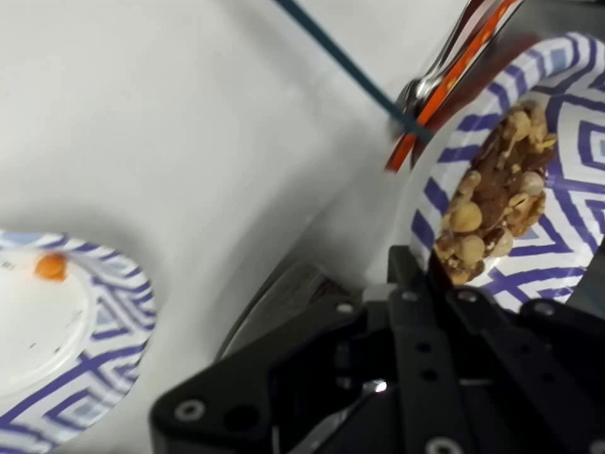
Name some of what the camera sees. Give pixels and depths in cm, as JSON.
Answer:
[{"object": "counter", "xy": [140, 127], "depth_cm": 27.7}, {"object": "bowl", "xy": [581, 145], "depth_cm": 20.3}]

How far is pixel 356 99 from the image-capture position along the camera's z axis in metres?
0.378

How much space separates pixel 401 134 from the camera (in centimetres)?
43.5

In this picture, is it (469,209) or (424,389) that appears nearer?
(424,389)

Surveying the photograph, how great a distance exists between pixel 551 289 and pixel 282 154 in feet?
0.688

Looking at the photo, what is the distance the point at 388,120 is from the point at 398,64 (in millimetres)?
49

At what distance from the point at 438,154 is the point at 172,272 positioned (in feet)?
0.780

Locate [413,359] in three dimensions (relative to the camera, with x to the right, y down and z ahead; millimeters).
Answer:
(22, 27, 92)

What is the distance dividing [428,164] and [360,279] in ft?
1.149

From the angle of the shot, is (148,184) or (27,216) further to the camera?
(148,184)

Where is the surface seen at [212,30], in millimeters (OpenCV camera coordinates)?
(-53, -117, 279)

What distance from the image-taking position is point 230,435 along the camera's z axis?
0.284 feet

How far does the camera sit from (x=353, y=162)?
0.410 metres

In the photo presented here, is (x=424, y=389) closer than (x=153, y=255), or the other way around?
(x=424, y=389)

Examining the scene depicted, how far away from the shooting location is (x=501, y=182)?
0.204 meters

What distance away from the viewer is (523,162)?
20.4 centimetres

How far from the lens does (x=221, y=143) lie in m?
0.316

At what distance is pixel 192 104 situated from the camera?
0.955 feet
